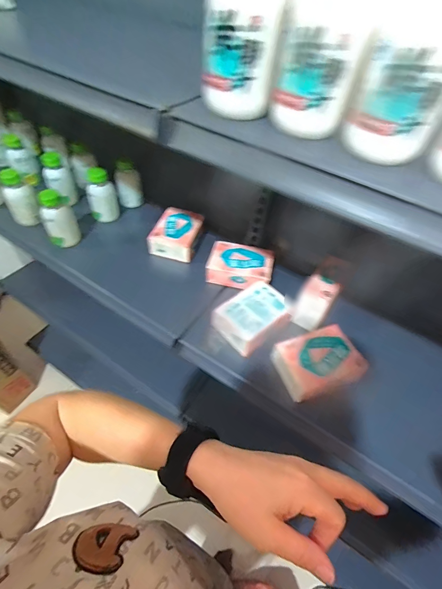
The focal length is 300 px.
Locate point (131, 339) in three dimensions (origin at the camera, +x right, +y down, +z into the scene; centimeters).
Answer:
(-44.2, 22.5, 150.1)

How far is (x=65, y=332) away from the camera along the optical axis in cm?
136.8

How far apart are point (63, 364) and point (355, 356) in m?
1.334

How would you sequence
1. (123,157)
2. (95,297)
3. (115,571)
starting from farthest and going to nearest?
(95,297) → (123,157) → (115,571)

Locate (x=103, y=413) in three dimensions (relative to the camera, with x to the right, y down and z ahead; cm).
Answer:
(-11.8, 12.0, 30.5)

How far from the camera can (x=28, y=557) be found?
19.7cm

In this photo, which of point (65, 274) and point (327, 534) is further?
point (65, 274)

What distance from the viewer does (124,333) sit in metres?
1.479

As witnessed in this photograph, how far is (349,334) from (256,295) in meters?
0.220

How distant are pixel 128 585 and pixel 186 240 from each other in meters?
0.590

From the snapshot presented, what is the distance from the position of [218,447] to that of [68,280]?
47.64 inches

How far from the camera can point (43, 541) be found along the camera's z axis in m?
0.208

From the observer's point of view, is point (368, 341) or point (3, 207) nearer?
point (368, 341)

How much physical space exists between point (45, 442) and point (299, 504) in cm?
22.4

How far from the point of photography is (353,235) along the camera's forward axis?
26.27 inches

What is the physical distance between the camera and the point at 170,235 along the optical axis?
68.6 centimetres

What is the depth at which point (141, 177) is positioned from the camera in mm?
772

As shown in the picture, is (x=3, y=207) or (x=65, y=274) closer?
(x=3, y=207)

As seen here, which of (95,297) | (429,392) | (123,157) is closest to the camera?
(429,392)

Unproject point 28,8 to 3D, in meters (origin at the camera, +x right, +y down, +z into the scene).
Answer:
(-0.331, -0.494, 0.522)

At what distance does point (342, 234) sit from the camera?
2.203ft

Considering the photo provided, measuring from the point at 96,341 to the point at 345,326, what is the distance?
1.183 metres

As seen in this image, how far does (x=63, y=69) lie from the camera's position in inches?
25.27
